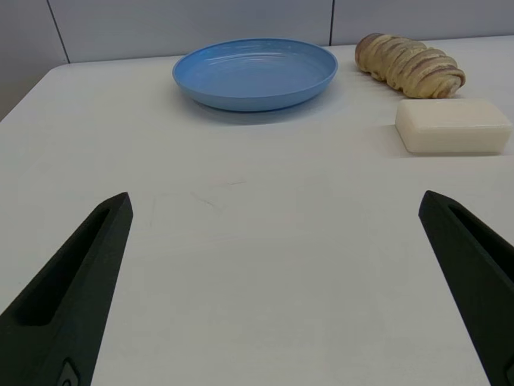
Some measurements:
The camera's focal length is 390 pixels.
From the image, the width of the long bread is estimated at 2.4 inches.
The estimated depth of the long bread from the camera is 16.7 inches.
